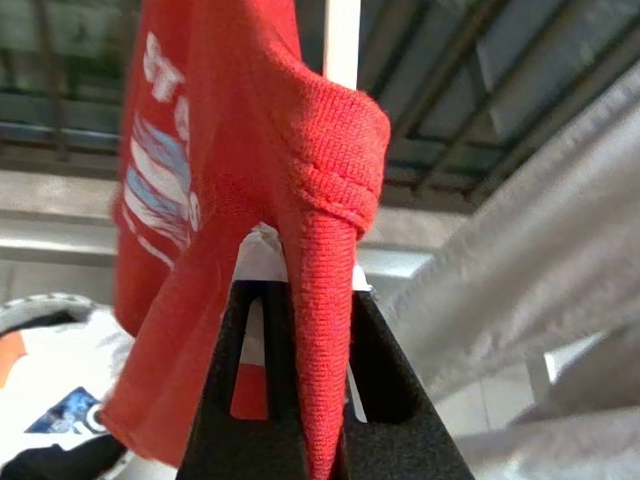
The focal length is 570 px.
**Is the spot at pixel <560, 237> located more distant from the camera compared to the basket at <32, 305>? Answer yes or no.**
no

